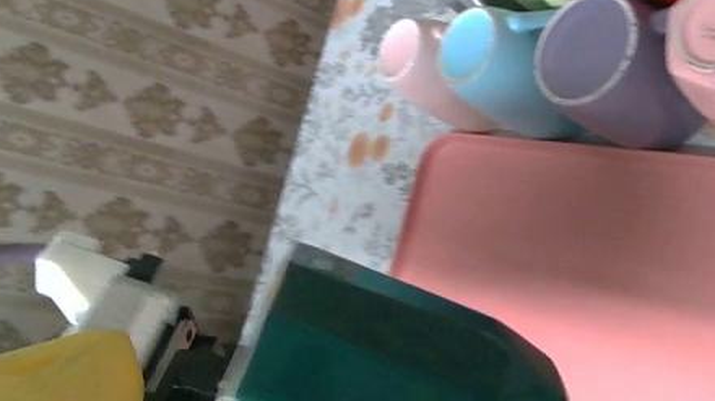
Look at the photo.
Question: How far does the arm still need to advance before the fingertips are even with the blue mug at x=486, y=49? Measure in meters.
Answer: roughly 0.324 m

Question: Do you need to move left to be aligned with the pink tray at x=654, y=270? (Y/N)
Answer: N

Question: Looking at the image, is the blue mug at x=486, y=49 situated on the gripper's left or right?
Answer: right

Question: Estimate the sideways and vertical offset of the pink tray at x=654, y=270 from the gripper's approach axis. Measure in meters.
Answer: 0.128 m right, 0.179 m down

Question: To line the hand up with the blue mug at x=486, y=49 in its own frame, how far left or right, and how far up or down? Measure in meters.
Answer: 0.027 m right, 0.065 m down

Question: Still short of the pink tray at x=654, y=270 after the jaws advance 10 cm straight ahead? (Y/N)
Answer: Y

